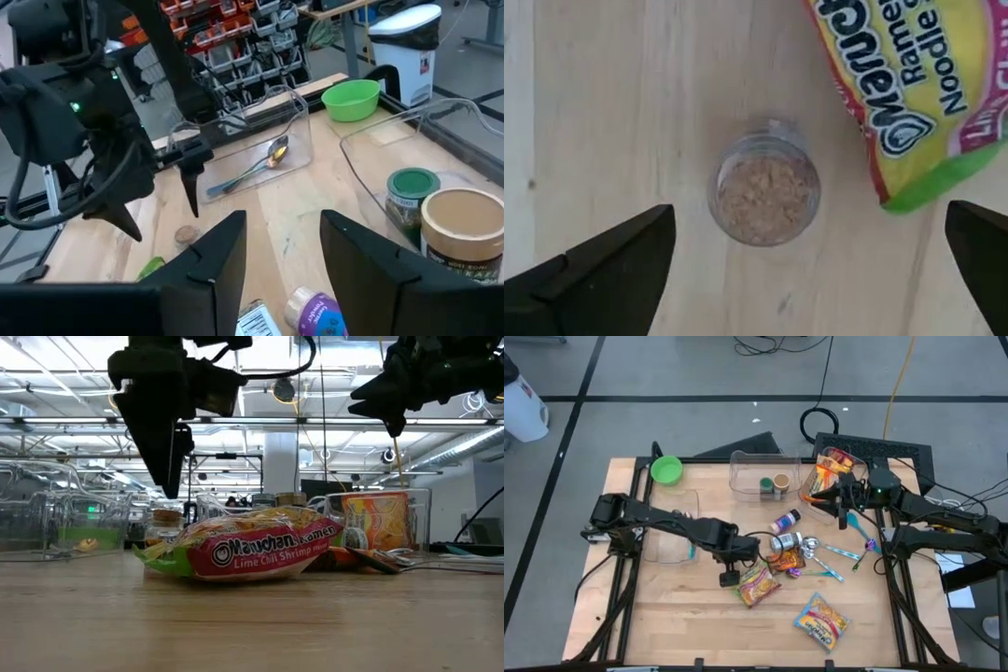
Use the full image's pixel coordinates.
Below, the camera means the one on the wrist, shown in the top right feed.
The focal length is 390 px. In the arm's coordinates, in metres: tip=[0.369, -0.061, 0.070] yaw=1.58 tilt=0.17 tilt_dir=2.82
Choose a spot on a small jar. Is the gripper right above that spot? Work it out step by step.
Small jar: at (765, 181)
Where the gripper would land: (800, 195)
Offset right in the picture: about -0.011 m
Offset up in the picture: about 0.005 m
Picture right, in the arm's axes = (cos(yaw), sin(yaw)) = (cos(1.58), sin(1.58)) = (-0.009, 1.000)
Picture up, in the arm's axes = (-sin(yaw), cos(yaw)) = (-1.000, -0.009)
Move = offset right * picture right + offset up * picture up = -0.011 * (-0.009, 1.000) + 0.005 * (-1.000, -0.009) = (-0.005, -0.011) m
Target = tip + move = (0.369, -0.061) + (-0.005, -0.011) = (0.364, -0.072) m
Distance to move = sqrt((-0.005)^2 + (-0.011)^2) = 0.012 m
Lined up (within 0.02 m)? 0.012 < 0.02, so yes
